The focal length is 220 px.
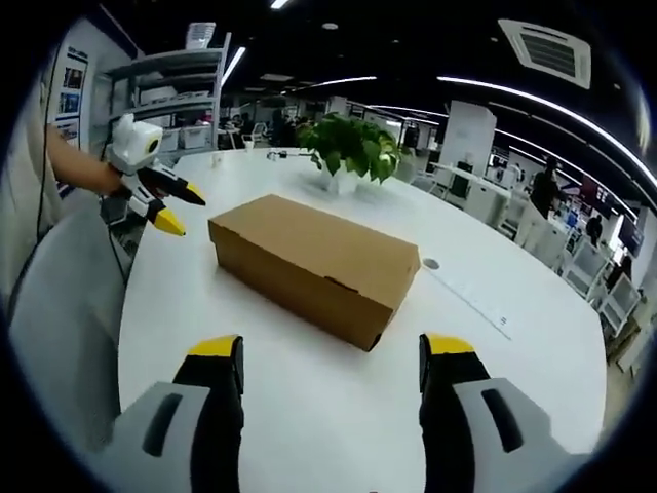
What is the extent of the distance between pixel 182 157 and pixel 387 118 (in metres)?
6.088

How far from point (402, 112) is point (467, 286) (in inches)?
260.30

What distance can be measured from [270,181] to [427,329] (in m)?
0.752

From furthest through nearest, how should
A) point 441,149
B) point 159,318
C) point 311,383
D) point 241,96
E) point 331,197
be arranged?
point 241,96 → point 441,149 → point 331,197 → point 159,318 → point 311,383

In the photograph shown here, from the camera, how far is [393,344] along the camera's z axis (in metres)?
0.263

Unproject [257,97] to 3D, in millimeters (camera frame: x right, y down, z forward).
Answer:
(-2236, -4492, 5301)

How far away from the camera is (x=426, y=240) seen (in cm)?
54.5

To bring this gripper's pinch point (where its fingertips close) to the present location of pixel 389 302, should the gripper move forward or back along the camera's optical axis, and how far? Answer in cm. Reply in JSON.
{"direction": "forward", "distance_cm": 7.7}

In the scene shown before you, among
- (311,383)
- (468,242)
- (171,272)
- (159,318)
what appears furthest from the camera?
(468,242)

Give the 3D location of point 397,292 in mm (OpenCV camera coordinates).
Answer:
(73, 53, 219)

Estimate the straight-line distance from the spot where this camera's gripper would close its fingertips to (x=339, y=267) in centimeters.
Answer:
12.2

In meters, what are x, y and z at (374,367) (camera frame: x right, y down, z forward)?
(0.054, 0.153, 0.230)

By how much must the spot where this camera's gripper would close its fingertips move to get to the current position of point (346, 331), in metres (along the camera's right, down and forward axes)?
(0.009, 0.053, 0.122)

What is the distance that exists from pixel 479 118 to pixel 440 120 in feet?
4.265

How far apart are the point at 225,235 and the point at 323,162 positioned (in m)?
0.531

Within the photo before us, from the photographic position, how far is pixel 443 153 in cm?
472.6

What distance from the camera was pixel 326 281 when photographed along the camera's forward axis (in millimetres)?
226

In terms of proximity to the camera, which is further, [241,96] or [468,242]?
[241,96]

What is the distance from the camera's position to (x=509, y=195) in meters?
2.179

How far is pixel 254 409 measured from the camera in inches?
6.49

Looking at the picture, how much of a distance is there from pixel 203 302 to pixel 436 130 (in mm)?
6623

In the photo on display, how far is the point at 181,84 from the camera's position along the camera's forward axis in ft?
7.729

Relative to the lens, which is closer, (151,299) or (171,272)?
(151,299)

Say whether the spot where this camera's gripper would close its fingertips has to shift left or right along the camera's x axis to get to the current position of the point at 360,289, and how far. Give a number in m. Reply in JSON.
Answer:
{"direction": "right", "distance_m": 0.021}

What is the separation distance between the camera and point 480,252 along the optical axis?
53.7cm

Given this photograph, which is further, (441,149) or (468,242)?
(441,149)

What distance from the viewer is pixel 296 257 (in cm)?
25.3
